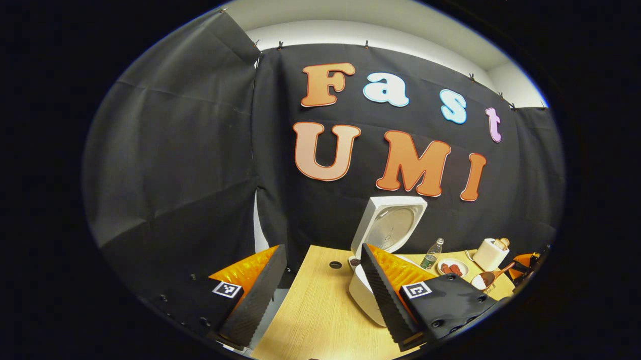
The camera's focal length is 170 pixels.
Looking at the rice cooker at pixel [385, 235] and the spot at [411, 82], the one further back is the spot at [411, 82].
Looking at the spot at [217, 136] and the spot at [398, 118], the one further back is the spot at [398, 118].
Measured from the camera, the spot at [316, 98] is 73.2 centimeters away.
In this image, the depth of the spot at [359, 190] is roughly 76.5 centimeters.
